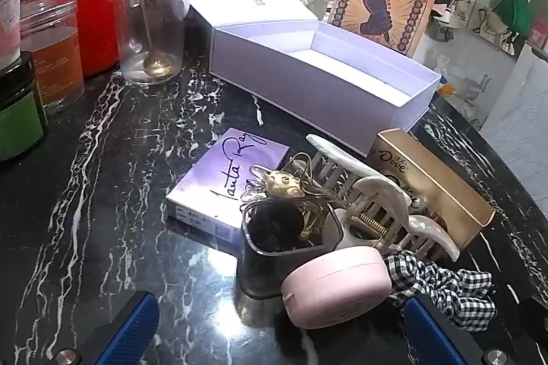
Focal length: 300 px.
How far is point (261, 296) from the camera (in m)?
0.150
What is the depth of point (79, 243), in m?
0.148
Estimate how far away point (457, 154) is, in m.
0.310
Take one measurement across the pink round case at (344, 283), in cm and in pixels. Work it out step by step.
Physical span ≈ 4.6 cm
Edges: (285, 307), (386, 267)
Span in pixels = sqrt((386 - 285)^2 + (307 - 267)^2) = 109 px
